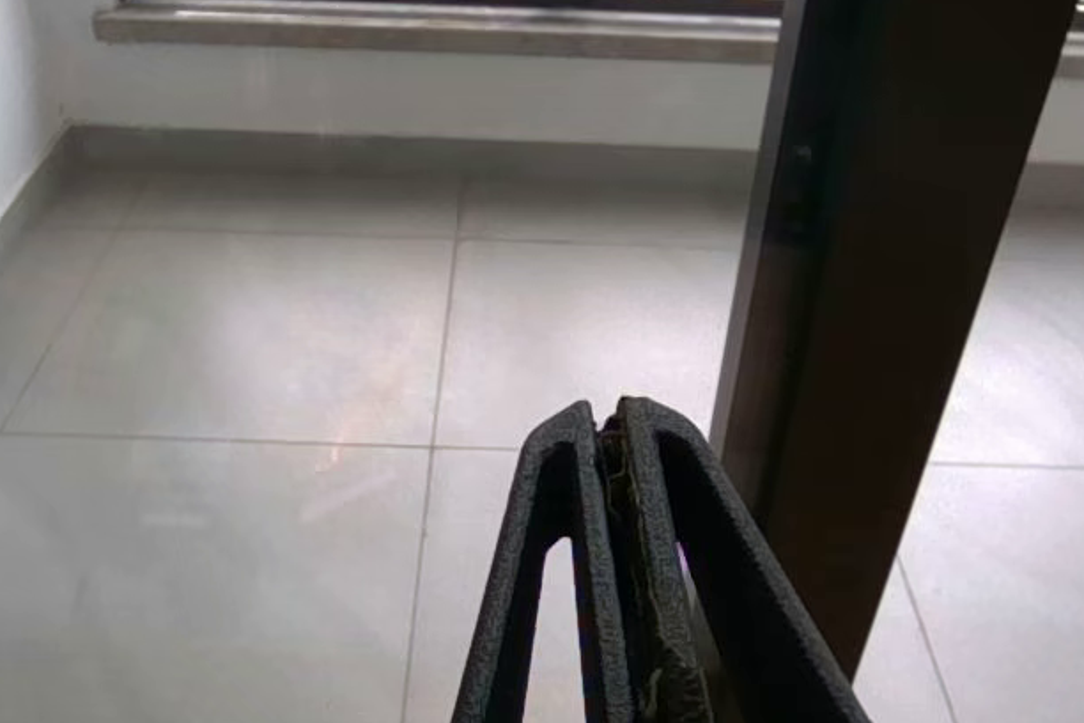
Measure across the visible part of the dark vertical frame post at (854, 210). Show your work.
Real size ≈ 12.4 cm
Endpoints: (754, 178), (994, 255)
Apparent size = sqrt((994 - 754)^2 + (255 - 178)^2) = 252 px
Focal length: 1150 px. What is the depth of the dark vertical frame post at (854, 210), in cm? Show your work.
Distance from the camera = focal length * real size / apparent size = 1150 * 12.4 / 252 = 56.6 cm
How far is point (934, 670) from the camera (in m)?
1.316
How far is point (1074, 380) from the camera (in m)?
1.742
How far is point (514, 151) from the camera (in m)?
2.222
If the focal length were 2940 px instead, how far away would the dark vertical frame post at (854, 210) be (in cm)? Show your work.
Distance from the camera = focal length * real size / apparent size = 2940 * 12.4 / 252 = 144.7 cm
